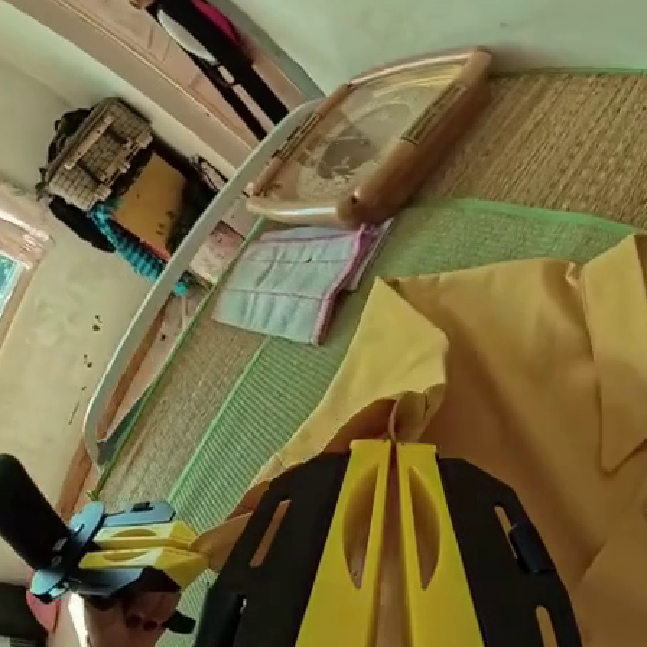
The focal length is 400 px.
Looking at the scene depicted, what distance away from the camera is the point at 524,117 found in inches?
23.18

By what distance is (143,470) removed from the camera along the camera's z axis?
2.751ft

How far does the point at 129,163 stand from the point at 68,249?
127.3 cm

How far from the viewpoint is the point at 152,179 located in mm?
2663

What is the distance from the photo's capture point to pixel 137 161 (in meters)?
2.49

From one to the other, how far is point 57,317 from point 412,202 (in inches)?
141.85

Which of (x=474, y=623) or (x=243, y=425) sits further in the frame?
(x=243, y=425)

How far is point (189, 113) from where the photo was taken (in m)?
2.17

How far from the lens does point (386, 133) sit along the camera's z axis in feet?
2.51

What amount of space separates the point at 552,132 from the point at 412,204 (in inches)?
9.62

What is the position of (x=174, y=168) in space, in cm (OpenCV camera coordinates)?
(-104.2, -112.0, 276.2)

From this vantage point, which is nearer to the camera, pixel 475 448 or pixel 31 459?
pixel 475 448

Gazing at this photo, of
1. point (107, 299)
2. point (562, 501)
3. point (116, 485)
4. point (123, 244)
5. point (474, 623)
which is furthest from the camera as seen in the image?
point (107, 299)

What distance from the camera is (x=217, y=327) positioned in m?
0.90

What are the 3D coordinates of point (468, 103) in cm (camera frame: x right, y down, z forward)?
(22.6, -39.3, 64.0)

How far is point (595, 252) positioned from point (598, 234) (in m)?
0.03

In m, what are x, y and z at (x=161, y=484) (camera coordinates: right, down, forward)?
(-0.343, 0.305, 0.754)

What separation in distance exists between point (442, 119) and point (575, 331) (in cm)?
44.0

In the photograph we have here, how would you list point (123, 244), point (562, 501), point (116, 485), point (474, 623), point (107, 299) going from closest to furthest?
point (474, 623) → point (562, 501) → point (116, 485) → point (123, 244) → point (107, 299)

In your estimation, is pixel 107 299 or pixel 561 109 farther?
pixel 107 299

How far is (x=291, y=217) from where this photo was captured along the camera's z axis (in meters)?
0.77

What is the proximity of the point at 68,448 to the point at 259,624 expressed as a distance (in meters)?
4.38

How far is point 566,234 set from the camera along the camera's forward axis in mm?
411
